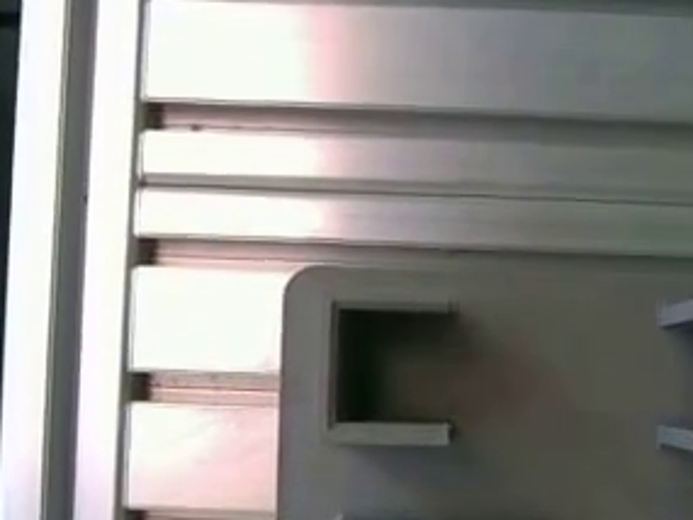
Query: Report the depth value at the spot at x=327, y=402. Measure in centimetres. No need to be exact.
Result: 23 cm.
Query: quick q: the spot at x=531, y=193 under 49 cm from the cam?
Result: Yes.
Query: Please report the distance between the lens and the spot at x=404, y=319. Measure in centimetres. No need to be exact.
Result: 28 cm.
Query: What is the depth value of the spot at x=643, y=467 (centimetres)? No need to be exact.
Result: 27 cm.
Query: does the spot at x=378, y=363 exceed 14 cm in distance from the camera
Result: Yes.
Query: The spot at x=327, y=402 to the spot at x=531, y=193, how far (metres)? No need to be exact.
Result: 0.09 m.
